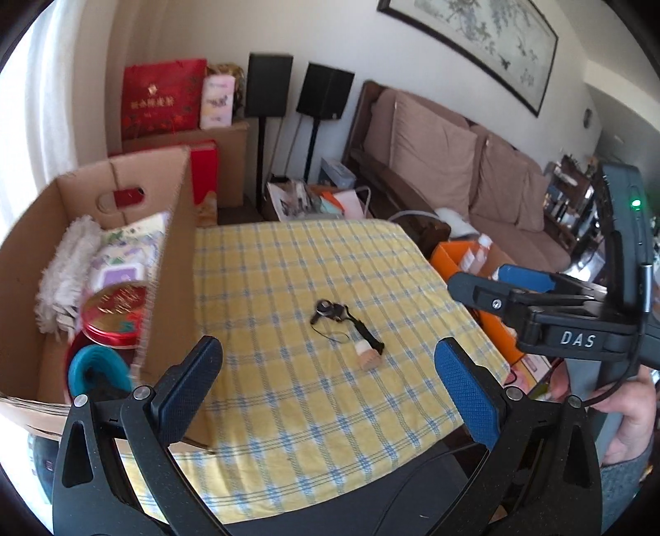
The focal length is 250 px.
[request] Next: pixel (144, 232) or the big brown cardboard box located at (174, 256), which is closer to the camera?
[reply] The big brown cardboard box located at (174, 256) is the nearer one.
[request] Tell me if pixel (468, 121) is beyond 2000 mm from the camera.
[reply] no
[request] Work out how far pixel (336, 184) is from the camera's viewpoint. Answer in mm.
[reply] Estimated at 1030 mm.
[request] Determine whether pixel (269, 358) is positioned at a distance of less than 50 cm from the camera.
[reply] yes
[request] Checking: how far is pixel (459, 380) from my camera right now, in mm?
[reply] It's 81 mm away.
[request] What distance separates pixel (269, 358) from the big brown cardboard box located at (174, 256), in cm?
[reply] 14.5 cm
